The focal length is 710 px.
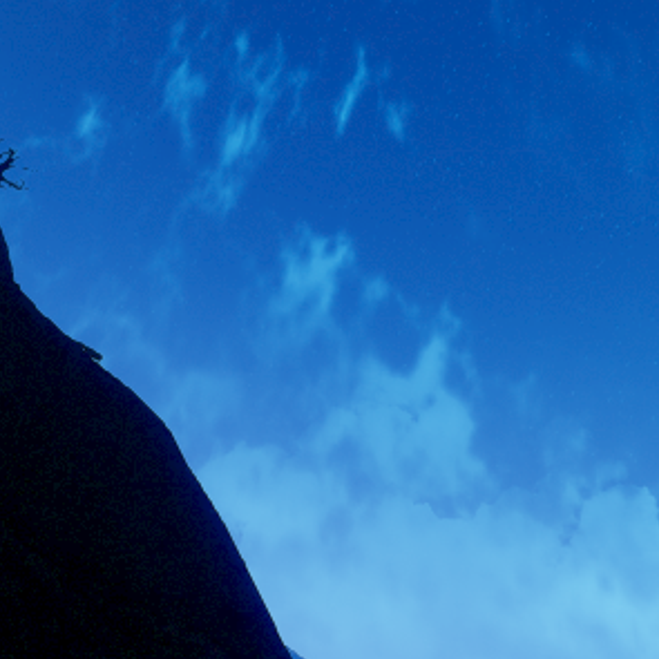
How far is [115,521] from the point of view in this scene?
647 inches

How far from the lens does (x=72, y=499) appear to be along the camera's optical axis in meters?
16.0

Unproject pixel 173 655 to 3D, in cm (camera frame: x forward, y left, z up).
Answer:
(1319, 287, -583)

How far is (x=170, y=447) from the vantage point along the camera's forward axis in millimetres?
19748

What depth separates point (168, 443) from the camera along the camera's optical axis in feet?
64.9

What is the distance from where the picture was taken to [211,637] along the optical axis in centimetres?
1556

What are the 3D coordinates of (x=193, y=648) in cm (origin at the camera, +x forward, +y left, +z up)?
(1380, 262, -595)

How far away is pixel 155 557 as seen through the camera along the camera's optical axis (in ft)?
54.2

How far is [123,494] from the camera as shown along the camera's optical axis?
56.4 feet

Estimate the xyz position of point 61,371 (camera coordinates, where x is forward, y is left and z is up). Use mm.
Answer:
(18465, 7184, -1155)

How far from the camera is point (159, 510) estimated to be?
699 inches

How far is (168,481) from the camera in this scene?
18749 mm
